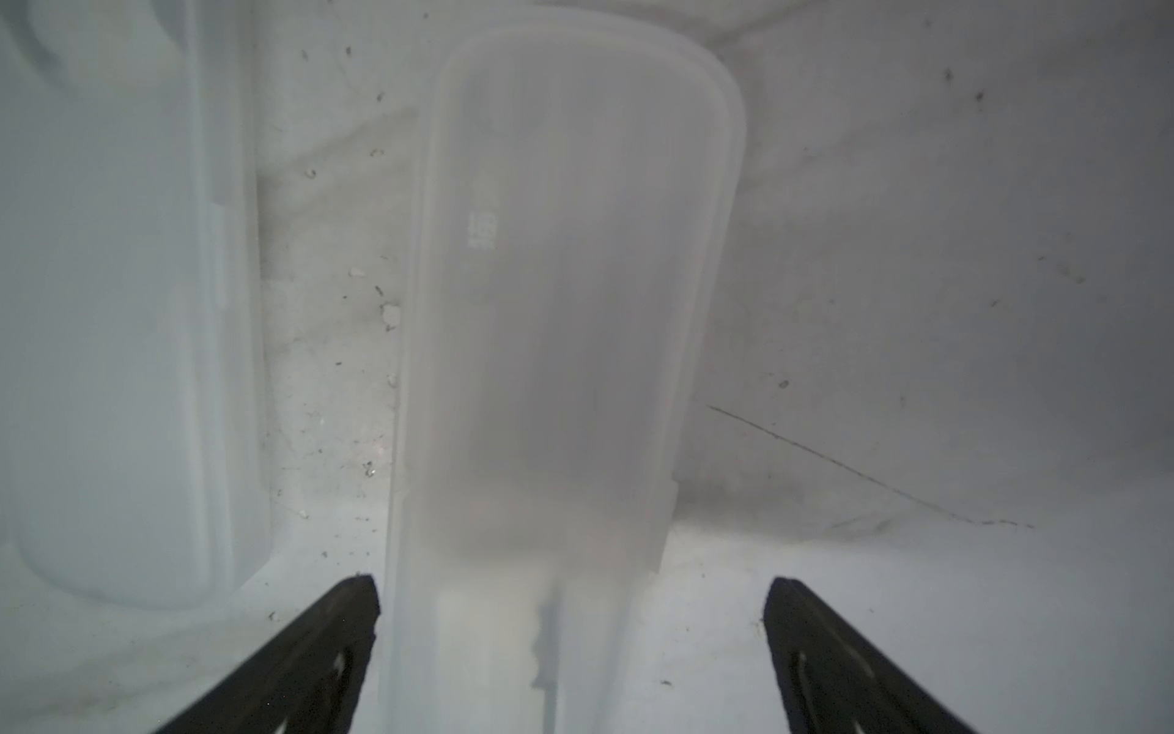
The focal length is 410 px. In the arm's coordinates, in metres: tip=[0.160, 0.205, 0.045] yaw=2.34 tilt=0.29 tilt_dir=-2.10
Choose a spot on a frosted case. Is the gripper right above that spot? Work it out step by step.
Frosted case: at (584, 123)
Where the gripper would land: (586, 518)
Gap right in the picture ~ -0.001 m
Gap up in the picture ~ 0.105 m
Picture right, in the arm's axes = (cos(yaw), sin(yaw)) = (cos(2.34), sin(2.34)) = (-0.696, 0.718)
Picture up, in the arm's axes = (-sin(yaw), cos(yaw)) = (-0.718, -0.696)
Move = gap right * picture right + gap up * picture up = -0.001 * (-0.696, 0.718) + 0.105 * (-0.718, -0.696) = (-0.075, -0.074) m
Target = tip + move = (0.160, 0.205) + (-0.075, -0.074) = (0.085, 0.131) m
Distance to move = sqrt((-0.075)**2 + (-0.074)**2) = 0.105 m
Lined up (within 0.02 m)? 0.105 >= 0.02, so no
